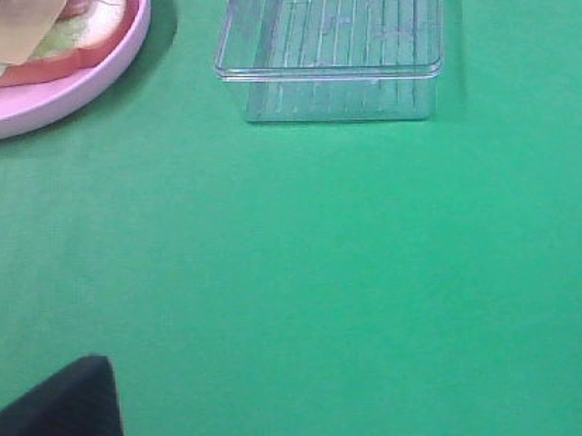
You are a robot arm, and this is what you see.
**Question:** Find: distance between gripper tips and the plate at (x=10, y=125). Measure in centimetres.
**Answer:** About 38.7 centimetres

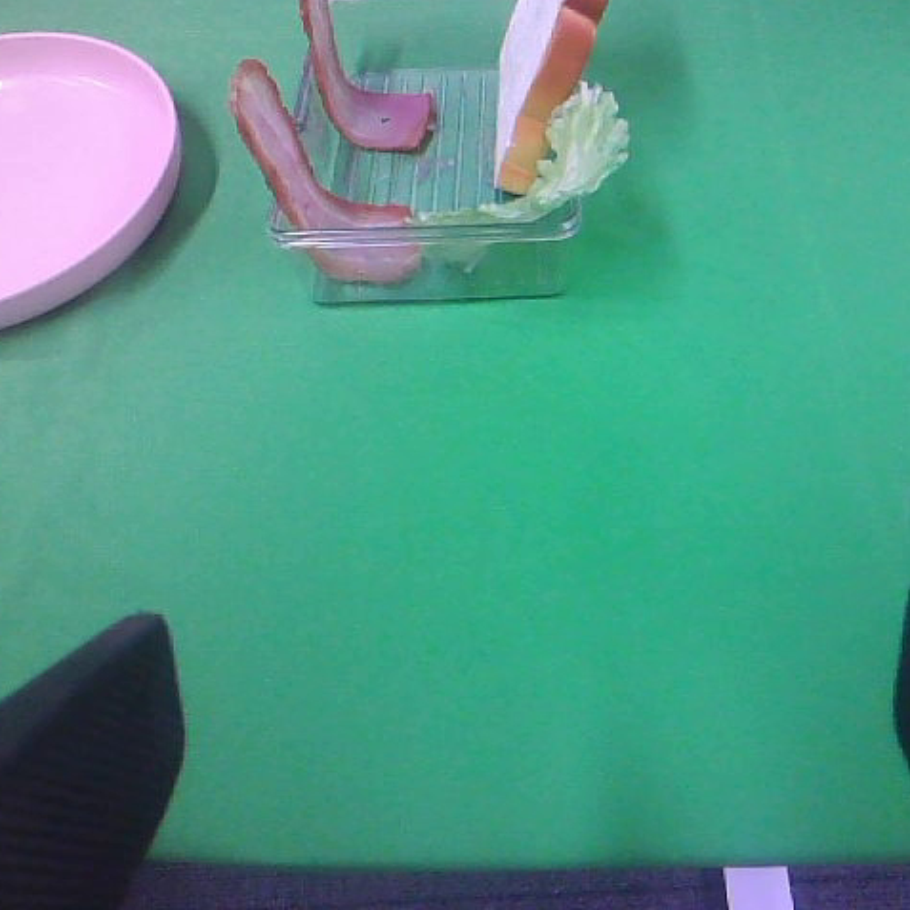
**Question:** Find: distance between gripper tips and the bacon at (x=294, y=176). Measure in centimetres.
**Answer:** About 34.4 centimetres

